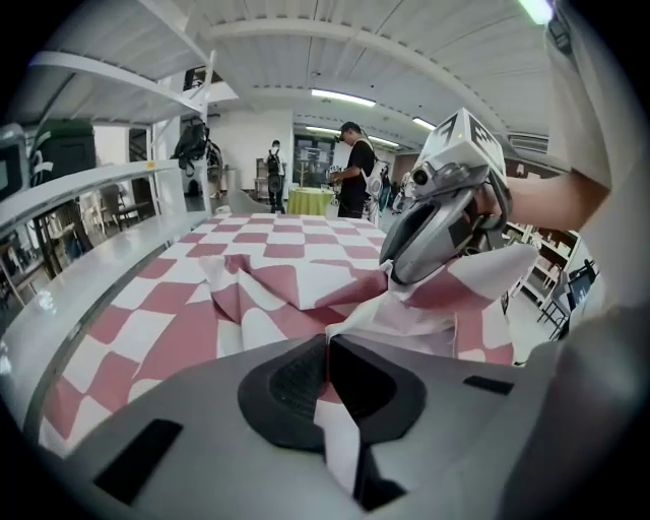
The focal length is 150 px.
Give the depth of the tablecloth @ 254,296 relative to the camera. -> 20.0 cm.
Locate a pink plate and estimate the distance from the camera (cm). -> This image doesn't seem to have a pink plate in it.
